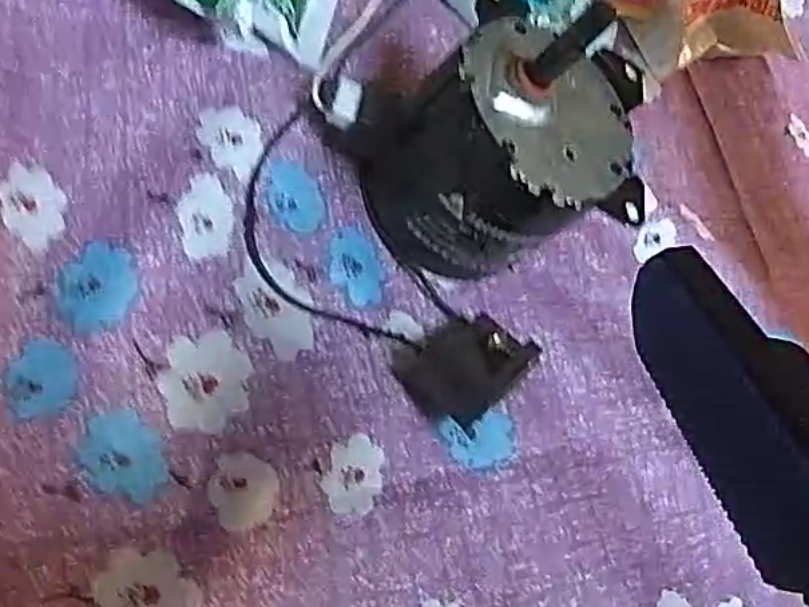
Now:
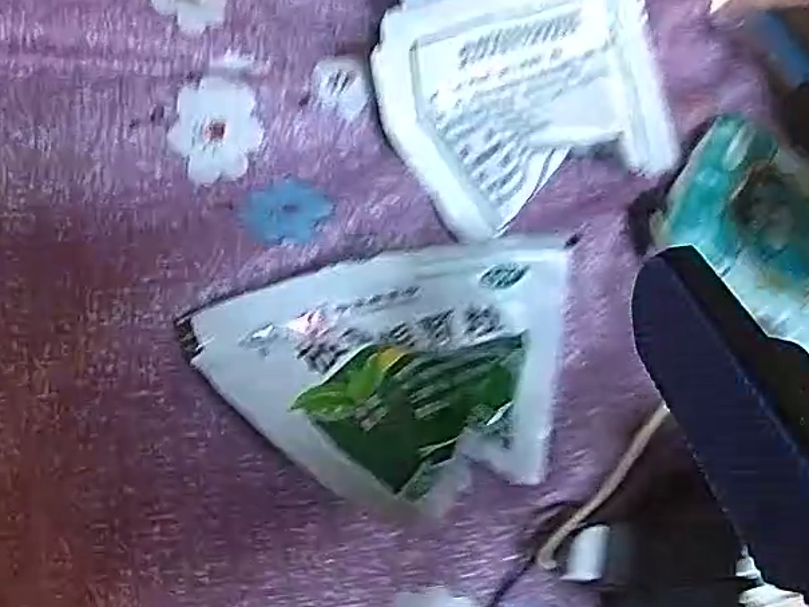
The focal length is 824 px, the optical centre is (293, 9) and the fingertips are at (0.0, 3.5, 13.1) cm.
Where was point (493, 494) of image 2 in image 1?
[282, 62]
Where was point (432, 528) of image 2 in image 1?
[234, 71]
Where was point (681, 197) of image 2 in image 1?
out of view
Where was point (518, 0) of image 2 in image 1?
out of view
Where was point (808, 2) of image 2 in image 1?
out of view
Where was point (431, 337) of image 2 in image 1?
out of view
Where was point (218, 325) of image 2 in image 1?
out of view
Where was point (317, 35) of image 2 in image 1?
out of view
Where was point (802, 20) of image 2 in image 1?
out of view
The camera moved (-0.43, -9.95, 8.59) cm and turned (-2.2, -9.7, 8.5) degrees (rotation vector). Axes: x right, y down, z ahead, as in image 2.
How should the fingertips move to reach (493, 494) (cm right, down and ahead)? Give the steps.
Match in image 1: (282, 62)
Lens distortion: too large to triangulate
Depth by eye: about 15.2 cm
Right of the camera: about 4.3 cm
Down from the camera: about 10.5 cm
Offset = (right, down, depth) - fingertips = (4.3, 10.5, 15.2) - (0.0, 3.5, 13.1) = (4.3, 7.0, 2.1) cm
If I closed now, would that point be between the fingertips? no
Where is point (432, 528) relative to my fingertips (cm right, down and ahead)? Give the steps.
Match in image 1: (234, 71)
Lens distortion: too large to triangulate
Depth by eye: about 14.6 cm
Right of the camera: about 2.9 cm
Down from the camera: about 10.9 cm
Offset = (right, down, depth) - fingertips = (2.9, 10.9, 14.6) - (0.0, 3.5, 13.1) = (2.9, 7.4, 1.5) cm
If I closed now, would that point be between the fingertips? no
